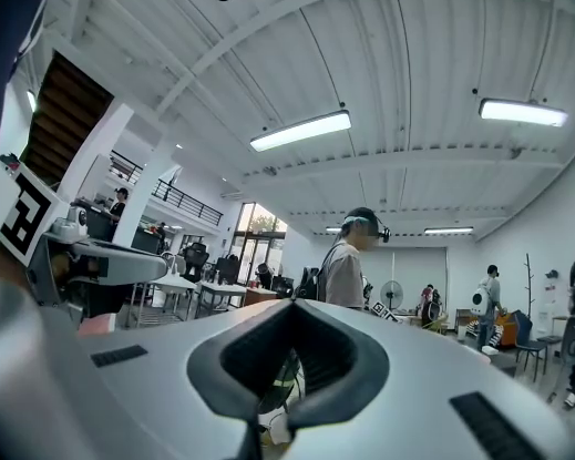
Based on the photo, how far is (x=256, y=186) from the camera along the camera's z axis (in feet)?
10.877

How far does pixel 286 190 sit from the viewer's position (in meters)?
3.426

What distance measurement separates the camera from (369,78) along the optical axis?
107.9 centimetres

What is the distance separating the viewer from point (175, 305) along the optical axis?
211.7 cm

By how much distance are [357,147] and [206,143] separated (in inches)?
90.89

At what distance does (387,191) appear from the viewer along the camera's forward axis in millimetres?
2703

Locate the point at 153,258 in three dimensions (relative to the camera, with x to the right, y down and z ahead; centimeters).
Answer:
(-14.8, 3.4, 15.9)

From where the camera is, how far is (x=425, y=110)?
1.157 m

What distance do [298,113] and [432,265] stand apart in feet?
15.370

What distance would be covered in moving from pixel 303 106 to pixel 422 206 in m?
3.084

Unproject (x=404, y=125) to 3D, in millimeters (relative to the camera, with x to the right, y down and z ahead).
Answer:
(1317, -1157, 1424)

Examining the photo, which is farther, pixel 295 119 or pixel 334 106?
pixel 295 119

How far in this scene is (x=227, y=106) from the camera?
169.3 centimetres

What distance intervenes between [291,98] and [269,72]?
355mm

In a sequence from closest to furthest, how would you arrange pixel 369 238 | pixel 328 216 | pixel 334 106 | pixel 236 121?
1. pixel 369 238
2. pixel 334 106
3. pixel 236 121
4. pixel 328 216

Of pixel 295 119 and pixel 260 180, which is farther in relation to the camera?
pixel 260 180

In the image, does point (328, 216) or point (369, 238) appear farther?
point (328, 216)

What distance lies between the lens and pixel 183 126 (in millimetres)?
1982

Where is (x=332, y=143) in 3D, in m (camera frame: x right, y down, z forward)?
(0.593, -1.135, 1.983)

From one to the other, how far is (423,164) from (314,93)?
5.175ft

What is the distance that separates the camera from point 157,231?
2131 millimetres

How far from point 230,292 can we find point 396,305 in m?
4.048

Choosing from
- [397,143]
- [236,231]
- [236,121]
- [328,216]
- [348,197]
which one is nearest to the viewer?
[397,143]
